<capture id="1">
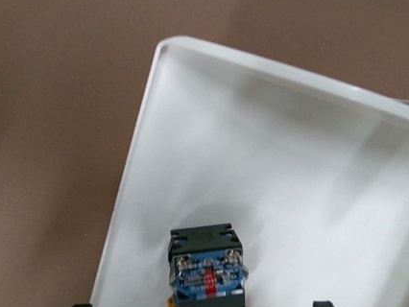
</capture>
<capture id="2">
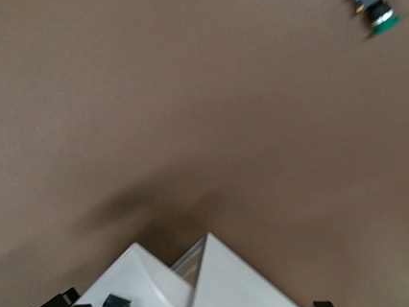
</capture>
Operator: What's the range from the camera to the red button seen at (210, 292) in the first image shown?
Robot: 7.0 inches
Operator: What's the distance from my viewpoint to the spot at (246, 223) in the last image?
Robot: 24.6 inches
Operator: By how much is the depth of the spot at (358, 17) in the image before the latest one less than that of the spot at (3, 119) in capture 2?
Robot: 11.5 inches
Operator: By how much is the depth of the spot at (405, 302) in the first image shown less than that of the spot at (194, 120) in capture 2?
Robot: 14.7 inches
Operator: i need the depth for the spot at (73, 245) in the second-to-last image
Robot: 13.6 inches
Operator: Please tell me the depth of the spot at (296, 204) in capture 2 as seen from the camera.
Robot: 23.7 inches
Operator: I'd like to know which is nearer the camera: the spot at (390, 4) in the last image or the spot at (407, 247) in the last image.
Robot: the spot at (390, 4) in the last image
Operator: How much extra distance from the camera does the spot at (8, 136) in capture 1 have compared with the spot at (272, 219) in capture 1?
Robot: 4.0 inches
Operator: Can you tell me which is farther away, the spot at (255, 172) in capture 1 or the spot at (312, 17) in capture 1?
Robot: the spot at (312, 17) in capture 1
